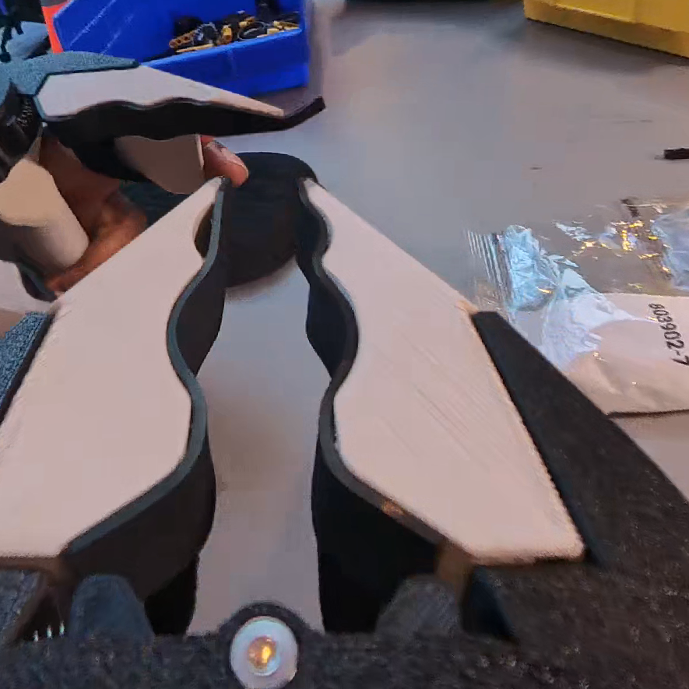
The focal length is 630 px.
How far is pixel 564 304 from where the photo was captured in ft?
0.853

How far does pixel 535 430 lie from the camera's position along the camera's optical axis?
3.24 inches

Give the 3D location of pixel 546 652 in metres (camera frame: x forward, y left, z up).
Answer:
(0.063, -0.017, -0.026)

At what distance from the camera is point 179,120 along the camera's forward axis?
206mm

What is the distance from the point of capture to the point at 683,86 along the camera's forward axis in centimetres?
40.5

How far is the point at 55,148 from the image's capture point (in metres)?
0.238

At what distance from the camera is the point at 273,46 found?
47.5 cm

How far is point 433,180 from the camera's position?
1.240 ft

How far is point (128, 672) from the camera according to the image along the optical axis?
0.175ft

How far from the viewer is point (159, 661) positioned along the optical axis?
0.178 ft
